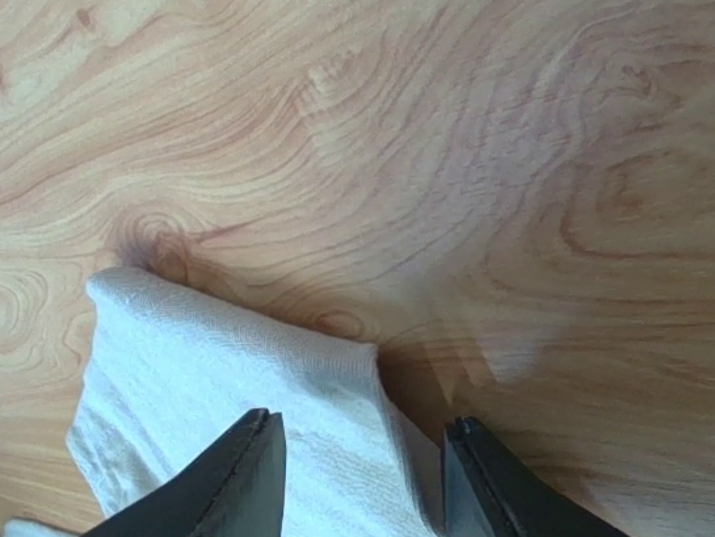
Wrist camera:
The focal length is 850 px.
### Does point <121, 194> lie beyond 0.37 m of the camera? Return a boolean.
False

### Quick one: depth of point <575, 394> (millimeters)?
I'd estimate 126 mm.

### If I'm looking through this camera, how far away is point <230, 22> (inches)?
It's 5.6 in away.

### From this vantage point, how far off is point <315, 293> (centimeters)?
Estimated at 16.0 cm.

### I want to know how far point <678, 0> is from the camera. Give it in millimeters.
Estimated at 90 mm.

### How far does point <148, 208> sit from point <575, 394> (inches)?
I get 4.1 in.

